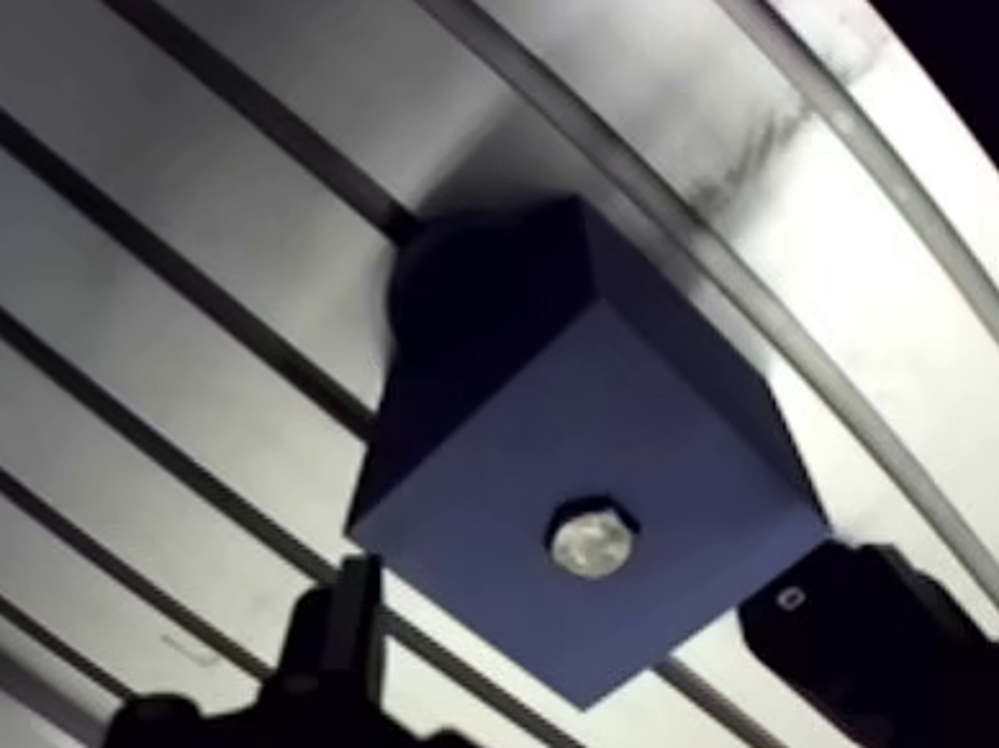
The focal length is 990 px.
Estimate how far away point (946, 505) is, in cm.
28.0
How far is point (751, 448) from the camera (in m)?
0.191
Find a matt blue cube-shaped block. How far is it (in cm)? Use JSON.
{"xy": [576, 394], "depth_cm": 18.6}
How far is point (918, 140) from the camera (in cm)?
21.8
